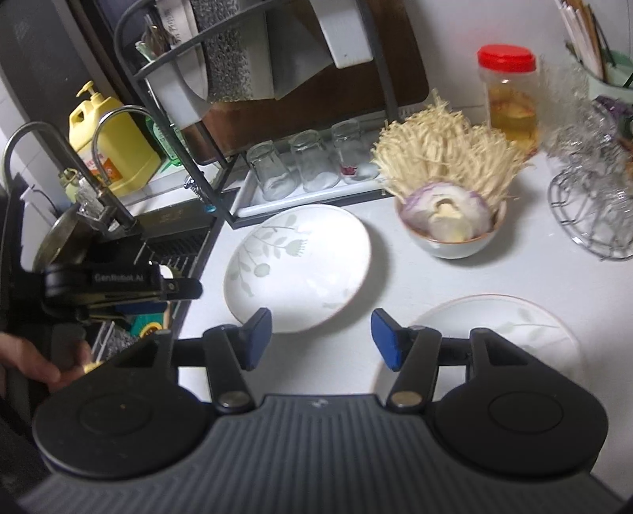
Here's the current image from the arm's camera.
red-lidded jar position in the image	(508, 95)
the spot at pixel (123, 145) or the white bowl located at (452, 249) farther away	the spot at pixel (123, 145)
distance the spot at pixel (181, 49) to the spot at pixel (400, 104)	30.0 cm
